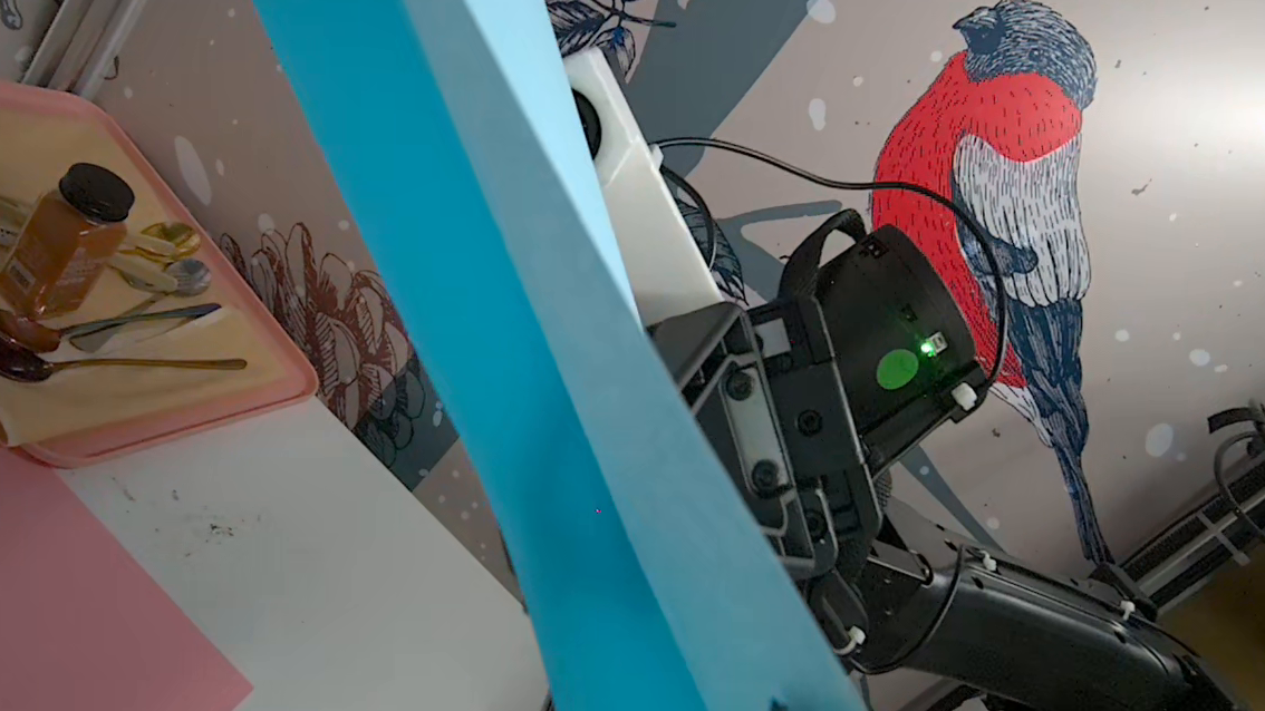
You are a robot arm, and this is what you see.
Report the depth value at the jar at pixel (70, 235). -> 20.1 inches
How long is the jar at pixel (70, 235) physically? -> 4.5 inches
